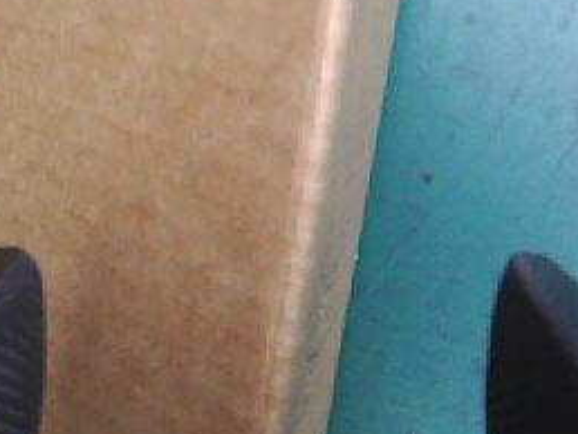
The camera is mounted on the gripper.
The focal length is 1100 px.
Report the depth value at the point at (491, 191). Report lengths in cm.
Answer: 22.9
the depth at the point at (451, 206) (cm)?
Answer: 23.1
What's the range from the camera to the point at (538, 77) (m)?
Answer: 0.225
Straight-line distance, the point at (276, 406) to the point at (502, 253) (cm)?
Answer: 10.5
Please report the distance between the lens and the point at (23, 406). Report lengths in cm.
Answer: 11.6
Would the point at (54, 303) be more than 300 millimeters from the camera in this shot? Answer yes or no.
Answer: no
